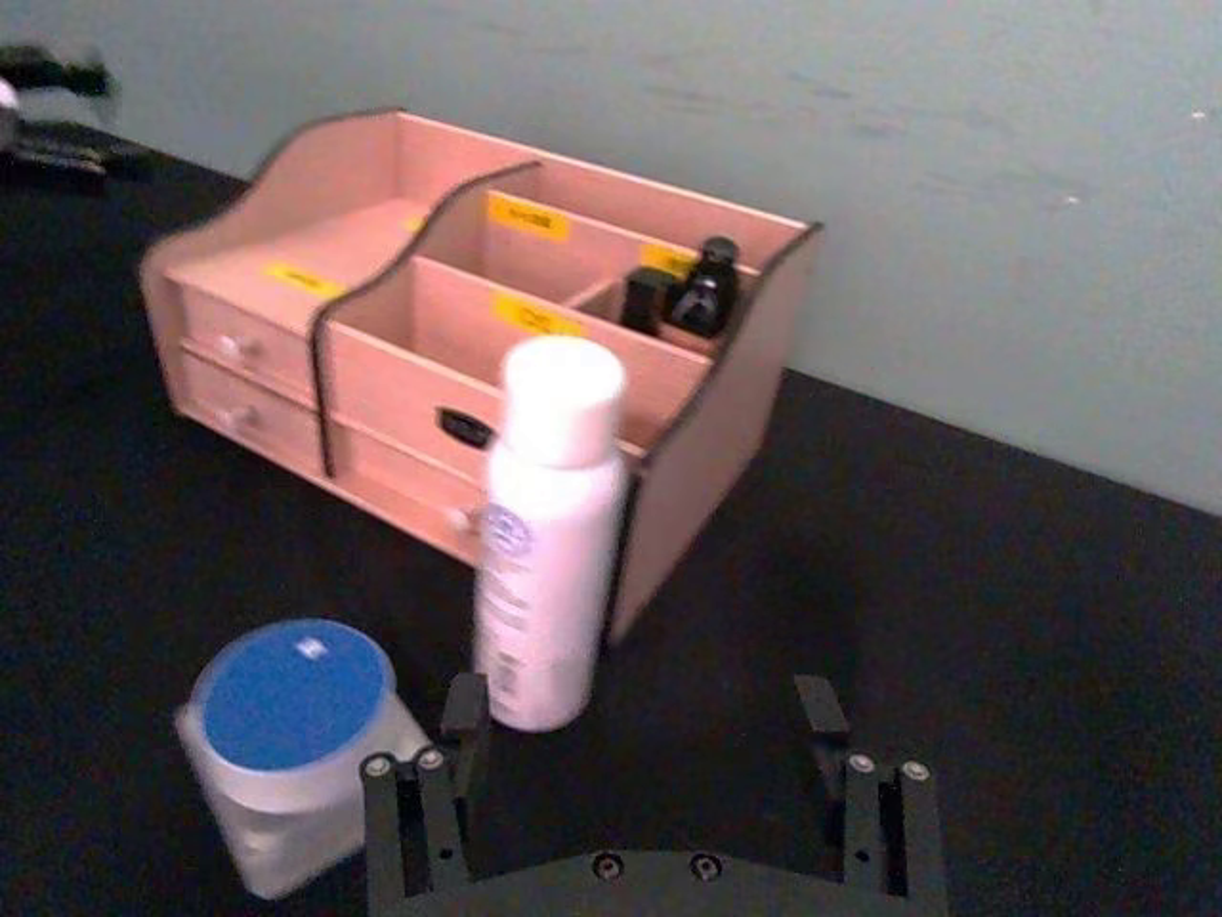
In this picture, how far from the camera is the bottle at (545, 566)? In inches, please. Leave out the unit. 9.1
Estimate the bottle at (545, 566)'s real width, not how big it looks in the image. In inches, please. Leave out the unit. 1.7
